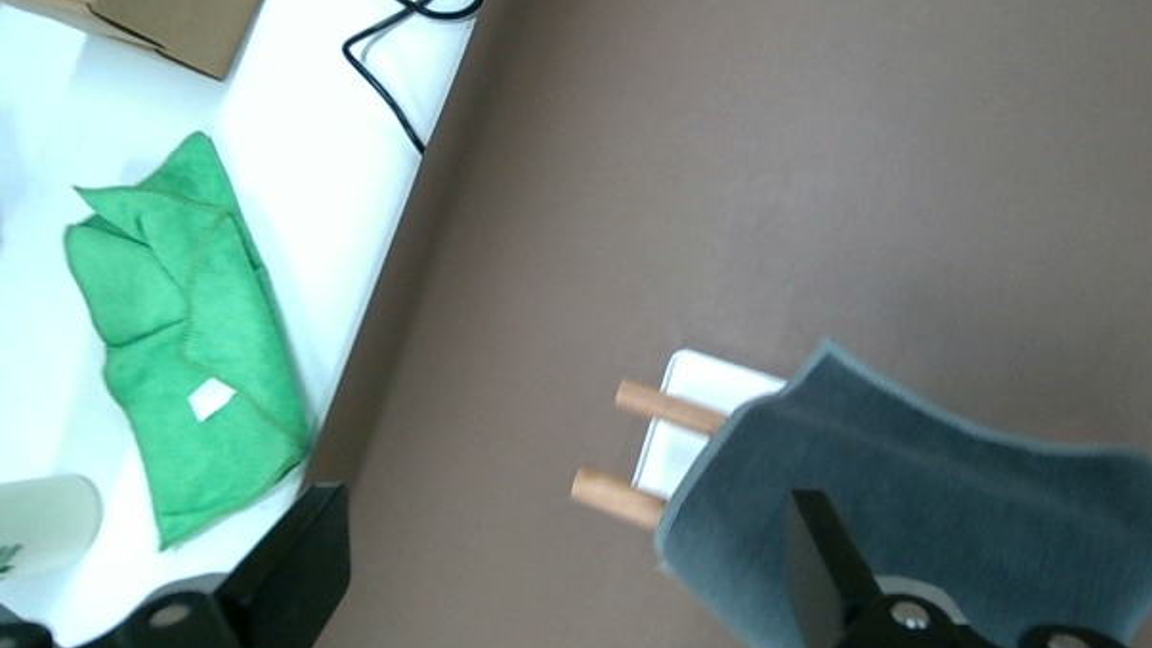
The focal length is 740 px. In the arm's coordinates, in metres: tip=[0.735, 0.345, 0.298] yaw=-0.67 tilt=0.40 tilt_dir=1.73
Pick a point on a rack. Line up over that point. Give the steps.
Rack: pixel (692, 427)
Going straight down, the gripper lands at: (720, 421)
Offset right in the image ≈ -0.015 m
Offset up in the image ≈ -0.003 m
Image right, in the arm's axes = (cos(yaw), sin(yaw)) = (cos(-0.67), sin(-0.67)) = (0.784, -0.621)
Image up, in the arm's axes = (-sin(yaw), cos(yaw)) = (0.621, 0.784)
Move = offset right × image right + offset up × image up = -0.015 × (0.784, -0.621) + (-0.003) × (0.621, 0.784) = (-0.014, 0.007) m
New position = tip + move = (0.735, 0.345) + (-0.014, 0.007) = (0.721, 0.352) m
Distance to move = √((-0.014)² + 0.007²) = 0.016 m
Lined up already (within 0.02 m)? 0.016 < 0.02, so yes
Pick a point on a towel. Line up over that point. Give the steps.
Towel: pixel (944, 518)
Going straight down, the gripper lands at: (720, 421)
Offset right in the image ≈ 0.093 m
Offset up in the image ≈ -0.040 m
Image right, in the arm's axes = (cos(yaw), sin(yaw)) = (cos(-0.67), sin(-0.67)) = (0.784, -0.621)
Image up, in the arm's axes = (-sin(yaw), cos(yaw)) = (0.621, 0.784)
Move = offset right × image right + offset up × image up = 0.093 × (0.784, -0.621) + (-0.040) × (0.621, 0.784) = (0.048, -0.089) m
New position = tip + move = (0.735, 0.345) + (0.048, -0.089) = (0.783, 0.256) m
Distance to move = √(0.048² + (-0.089)²) = 0.101 m
Lined up already (within 0.02 m)? 0.101 ≥ 0.02, so no
